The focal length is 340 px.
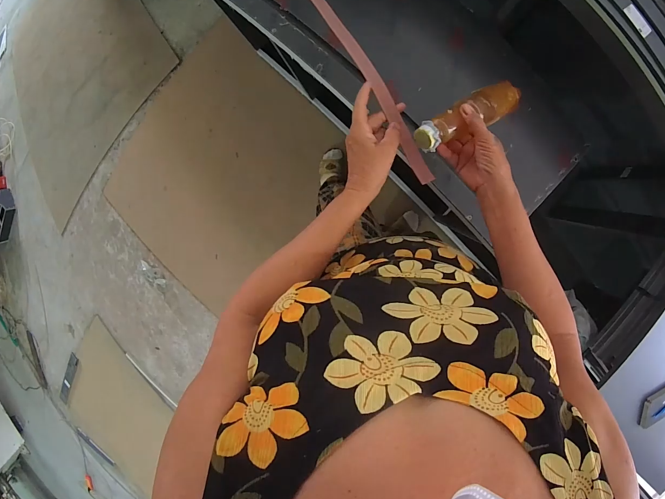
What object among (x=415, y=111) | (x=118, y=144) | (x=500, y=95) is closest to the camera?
(x=500, y=95)

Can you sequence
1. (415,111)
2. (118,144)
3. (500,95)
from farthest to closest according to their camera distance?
(118,144)
(415,111)
(500,95)

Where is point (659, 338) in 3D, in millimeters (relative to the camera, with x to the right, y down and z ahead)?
(642, 184, 408)

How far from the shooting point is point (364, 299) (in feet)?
0.859

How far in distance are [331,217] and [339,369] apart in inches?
8.84

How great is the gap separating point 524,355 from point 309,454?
17.0 centimetres

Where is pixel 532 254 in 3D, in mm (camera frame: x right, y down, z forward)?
(239, 5, 351)

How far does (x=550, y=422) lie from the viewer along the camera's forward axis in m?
0.166

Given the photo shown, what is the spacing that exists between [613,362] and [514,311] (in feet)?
1.548

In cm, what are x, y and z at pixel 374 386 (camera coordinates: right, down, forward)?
(2.4, 8.8, 20.1)

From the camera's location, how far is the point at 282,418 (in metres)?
0.188

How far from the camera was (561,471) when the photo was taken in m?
0.141

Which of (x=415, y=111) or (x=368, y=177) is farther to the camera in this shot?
(x=415, y=111)

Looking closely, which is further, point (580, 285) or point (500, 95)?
point (580, 285)

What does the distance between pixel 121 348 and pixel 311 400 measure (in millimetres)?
1683

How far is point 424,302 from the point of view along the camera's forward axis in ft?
0.869

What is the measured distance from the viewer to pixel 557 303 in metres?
0.334

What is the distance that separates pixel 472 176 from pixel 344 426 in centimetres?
35.3

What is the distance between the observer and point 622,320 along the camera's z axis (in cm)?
47.7

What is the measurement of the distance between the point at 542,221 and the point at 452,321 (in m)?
1.359

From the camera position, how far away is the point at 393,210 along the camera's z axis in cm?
123.0

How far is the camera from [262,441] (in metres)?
0.180

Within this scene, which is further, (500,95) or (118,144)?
(118,144)
